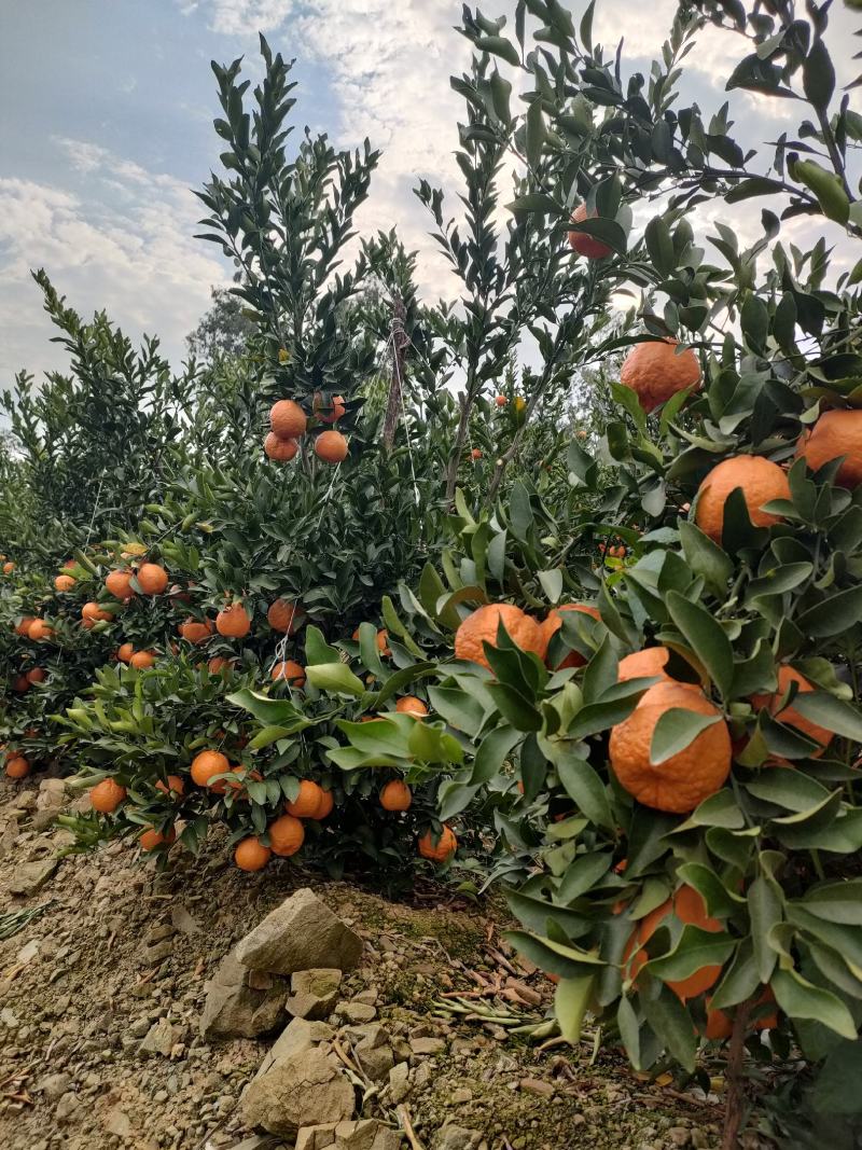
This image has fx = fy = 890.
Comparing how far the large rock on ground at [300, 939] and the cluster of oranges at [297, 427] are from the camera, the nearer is the large rock on ground.
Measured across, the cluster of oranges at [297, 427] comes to 0.15 metres.
